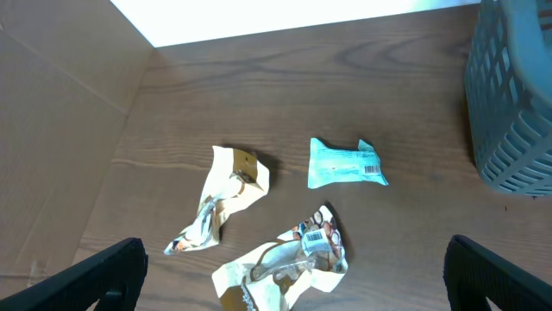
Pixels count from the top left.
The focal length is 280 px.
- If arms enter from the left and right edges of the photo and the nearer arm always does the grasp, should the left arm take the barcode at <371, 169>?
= no
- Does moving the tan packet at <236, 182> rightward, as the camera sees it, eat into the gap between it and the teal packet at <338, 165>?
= yes
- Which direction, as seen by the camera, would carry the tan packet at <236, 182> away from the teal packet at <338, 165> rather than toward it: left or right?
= left
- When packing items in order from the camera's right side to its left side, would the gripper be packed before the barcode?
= no
